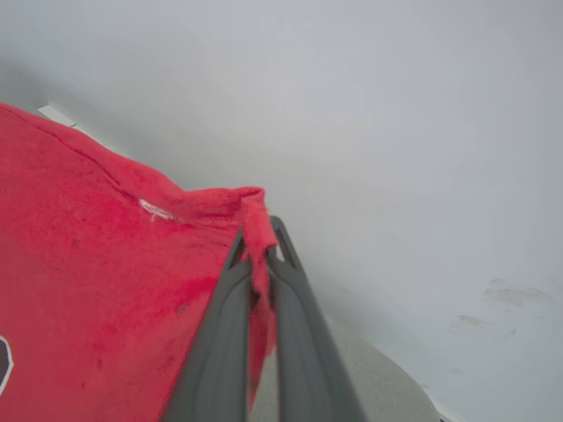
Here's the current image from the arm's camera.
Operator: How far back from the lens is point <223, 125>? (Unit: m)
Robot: ~0.450 m.
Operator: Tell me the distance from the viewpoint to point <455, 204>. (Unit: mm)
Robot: ~391 mm.
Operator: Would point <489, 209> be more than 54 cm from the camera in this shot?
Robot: No.
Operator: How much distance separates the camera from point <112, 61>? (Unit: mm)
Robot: ~461 mm.
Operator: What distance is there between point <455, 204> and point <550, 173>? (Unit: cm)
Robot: ~9.9 cm.
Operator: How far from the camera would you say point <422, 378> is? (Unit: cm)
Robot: ~62.7 cm.
